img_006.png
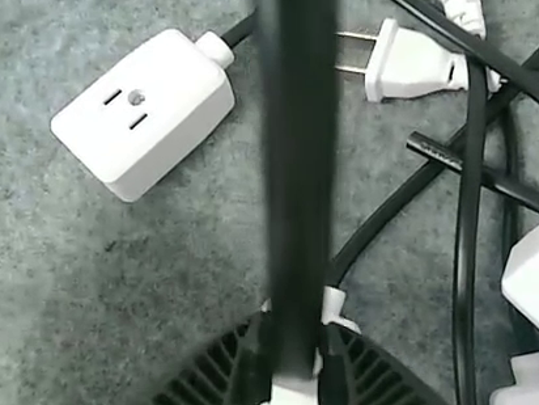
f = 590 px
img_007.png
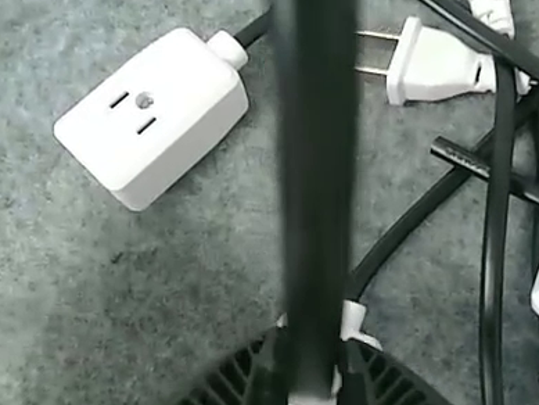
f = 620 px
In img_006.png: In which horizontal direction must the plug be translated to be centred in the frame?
right
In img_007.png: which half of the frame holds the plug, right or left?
left
